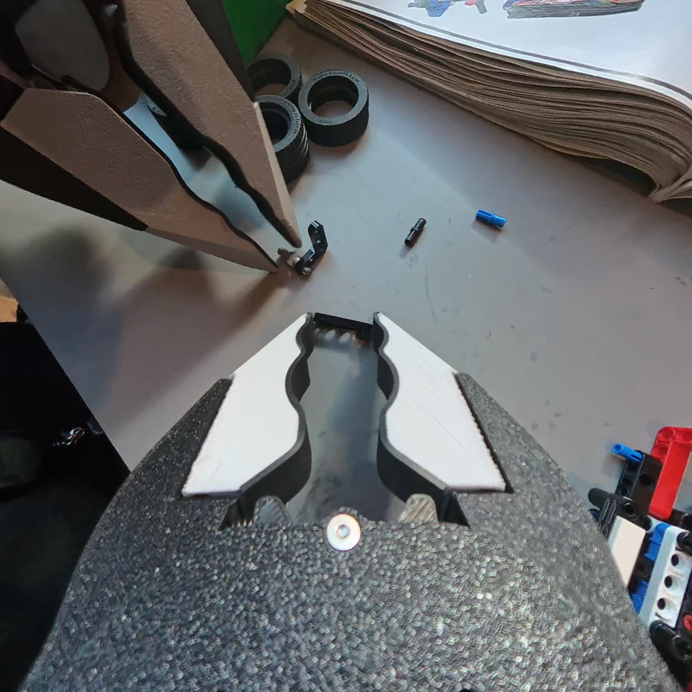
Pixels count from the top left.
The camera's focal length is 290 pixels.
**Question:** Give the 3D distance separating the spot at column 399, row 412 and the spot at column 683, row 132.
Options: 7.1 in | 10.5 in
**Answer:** 7.1 in

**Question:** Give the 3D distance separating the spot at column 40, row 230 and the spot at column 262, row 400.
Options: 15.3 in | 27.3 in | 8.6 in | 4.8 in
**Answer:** 8.6 in

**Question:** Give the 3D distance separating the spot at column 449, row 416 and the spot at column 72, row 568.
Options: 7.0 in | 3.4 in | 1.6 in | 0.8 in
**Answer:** 7.0 in

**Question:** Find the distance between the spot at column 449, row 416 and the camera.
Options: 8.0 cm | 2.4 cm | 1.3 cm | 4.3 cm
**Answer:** 8.0 cm

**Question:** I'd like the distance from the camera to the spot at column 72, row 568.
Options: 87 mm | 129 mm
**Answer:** 129 mm

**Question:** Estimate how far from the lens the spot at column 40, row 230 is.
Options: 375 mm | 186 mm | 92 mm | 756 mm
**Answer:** 186 mm

